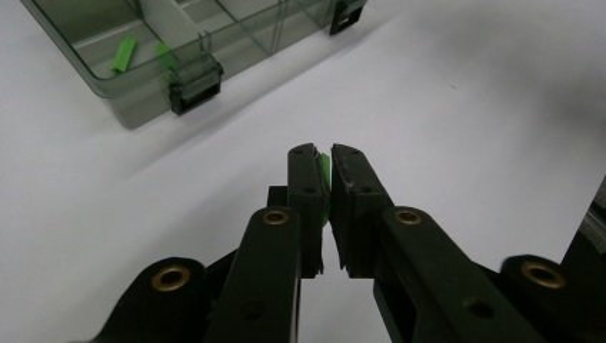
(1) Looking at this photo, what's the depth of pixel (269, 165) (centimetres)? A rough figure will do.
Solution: It's about 16 centimetres away.
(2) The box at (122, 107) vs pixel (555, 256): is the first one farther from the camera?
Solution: no
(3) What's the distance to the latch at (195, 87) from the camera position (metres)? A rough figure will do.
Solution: Maybe 0.15 metres.
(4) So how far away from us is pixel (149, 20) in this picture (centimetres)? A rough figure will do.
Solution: It's 18 centimetres away.
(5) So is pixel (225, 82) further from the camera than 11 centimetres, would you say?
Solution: yes
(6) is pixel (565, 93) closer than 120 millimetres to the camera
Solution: no
